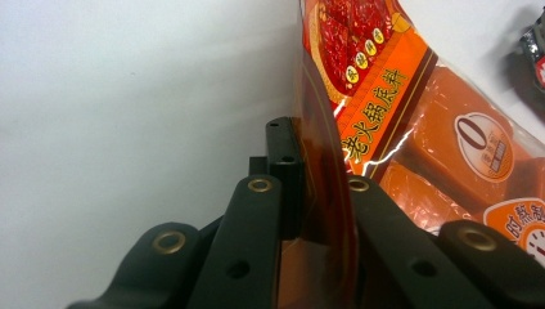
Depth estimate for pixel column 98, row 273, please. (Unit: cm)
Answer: 8.5 centimetres
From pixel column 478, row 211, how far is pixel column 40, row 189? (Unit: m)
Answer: 0.154 metres
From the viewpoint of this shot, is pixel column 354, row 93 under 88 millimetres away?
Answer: No
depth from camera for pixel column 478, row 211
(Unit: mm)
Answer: 107 millimetres
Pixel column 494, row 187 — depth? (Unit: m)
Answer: 0.114 metres
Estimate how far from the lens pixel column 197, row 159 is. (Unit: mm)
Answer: 105 millimetres
